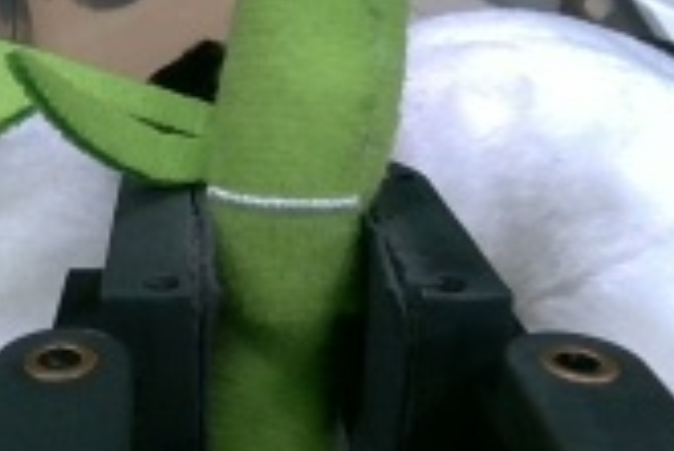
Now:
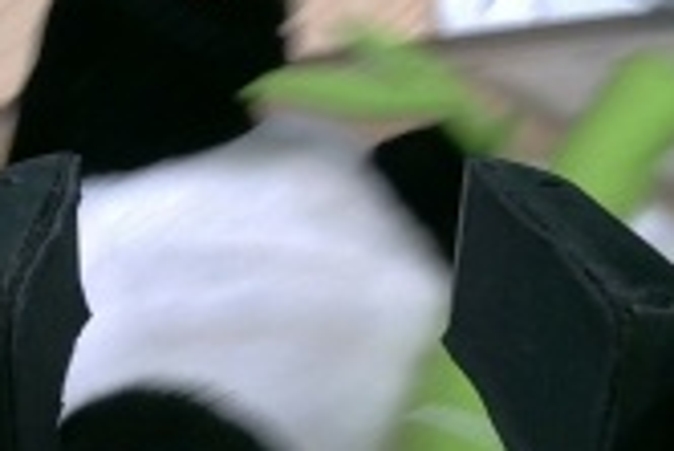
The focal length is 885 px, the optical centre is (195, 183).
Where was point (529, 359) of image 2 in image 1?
on the gripper
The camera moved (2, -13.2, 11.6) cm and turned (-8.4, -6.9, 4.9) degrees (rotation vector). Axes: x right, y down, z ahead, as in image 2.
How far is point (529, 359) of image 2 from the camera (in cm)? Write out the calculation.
Match in image 1: it moves with the camera, so can't triangulate
Depth by eye: about 8.6 cm
